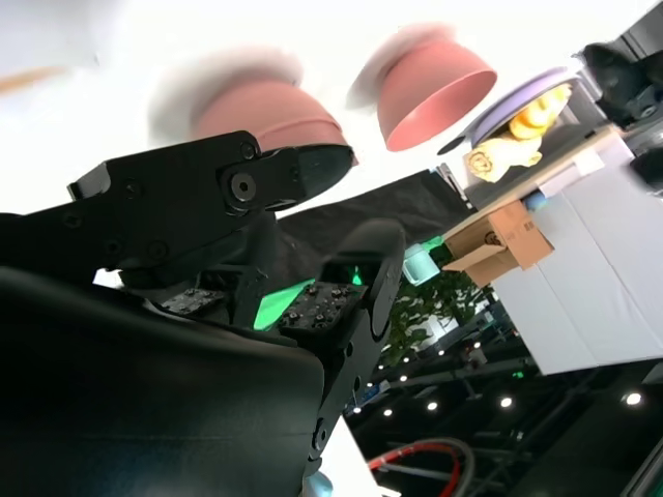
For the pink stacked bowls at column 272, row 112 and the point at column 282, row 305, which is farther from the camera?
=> point at column 282, row 305
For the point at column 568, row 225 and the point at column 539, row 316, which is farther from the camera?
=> point at column 539, row 316
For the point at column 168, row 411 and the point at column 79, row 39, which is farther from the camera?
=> point at column 79, row 39
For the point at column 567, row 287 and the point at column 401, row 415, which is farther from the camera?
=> point at column 401, row 415
